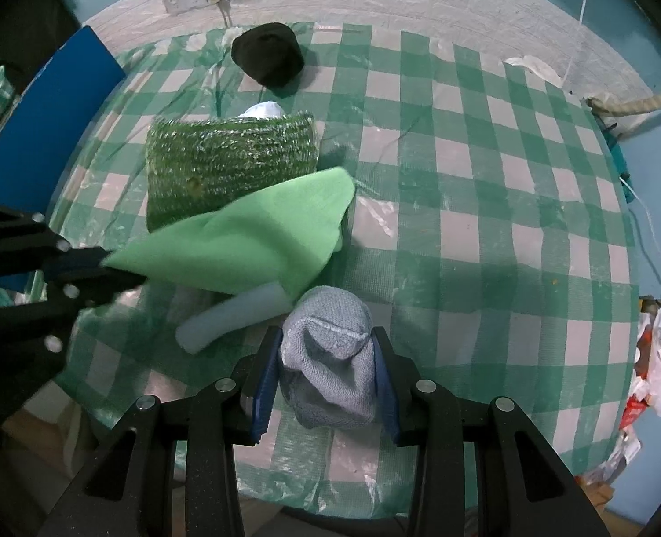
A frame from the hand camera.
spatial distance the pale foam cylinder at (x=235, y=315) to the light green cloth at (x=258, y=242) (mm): 41
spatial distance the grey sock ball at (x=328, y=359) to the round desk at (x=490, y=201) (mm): 165
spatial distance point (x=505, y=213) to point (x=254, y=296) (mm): 182
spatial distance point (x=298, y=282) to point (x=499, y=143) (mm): 203
